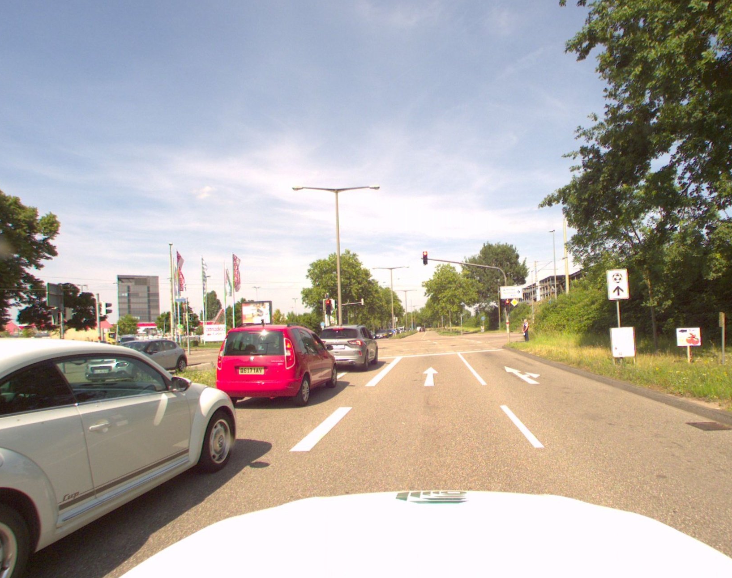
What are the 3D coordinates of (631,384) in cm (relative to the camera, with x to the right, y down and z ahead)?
(593, 208, 880)

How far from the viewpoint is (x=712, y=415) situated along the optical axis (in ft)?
19.5

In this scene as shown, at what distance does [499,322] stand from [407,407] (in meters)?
71.3

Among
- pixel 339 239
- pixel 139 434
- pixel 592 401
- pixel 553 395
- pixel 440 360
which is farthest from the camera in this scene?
pixel 339 239

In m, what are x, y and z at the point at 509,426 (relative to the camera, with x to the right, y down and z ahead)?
(2.18, 2.05, 6.20)

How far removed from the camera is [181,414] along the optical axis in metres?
4.31

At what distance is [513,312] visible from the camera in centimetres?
7640

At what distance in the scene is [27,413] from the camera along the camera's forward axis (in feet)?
9.50

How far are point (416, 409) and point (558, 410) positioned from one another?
2.52m

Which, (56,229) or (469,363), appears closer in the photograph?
(469,363)

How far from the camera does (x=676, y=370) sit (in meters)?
9.70

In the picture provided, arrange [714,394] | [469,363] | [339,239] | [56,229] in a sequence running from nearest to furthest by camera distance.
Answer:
1. [714,394]
2. [469,363]
3. [339,239]
4. [56,229]

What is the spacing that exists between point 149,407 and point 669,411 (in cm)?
752

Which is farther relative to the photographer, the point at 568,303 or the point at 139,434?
the point at 568,303

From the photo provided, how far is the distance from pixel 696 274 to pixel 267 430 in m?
12.9

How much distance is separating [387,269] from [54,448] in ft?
199

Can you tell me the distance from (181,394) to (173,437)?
42 centimetres

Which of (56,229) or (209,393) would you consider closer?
(209,393)

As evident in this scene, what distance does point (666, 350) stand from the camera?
14676 mm

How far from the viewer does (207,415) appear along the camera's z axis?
4.69 m

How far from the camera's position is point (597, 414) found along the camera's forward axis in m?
6.54

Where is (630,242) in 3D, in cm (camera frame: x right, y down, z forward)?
(976, -172, 1498)

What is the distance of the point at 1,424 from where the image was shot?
2.76 m
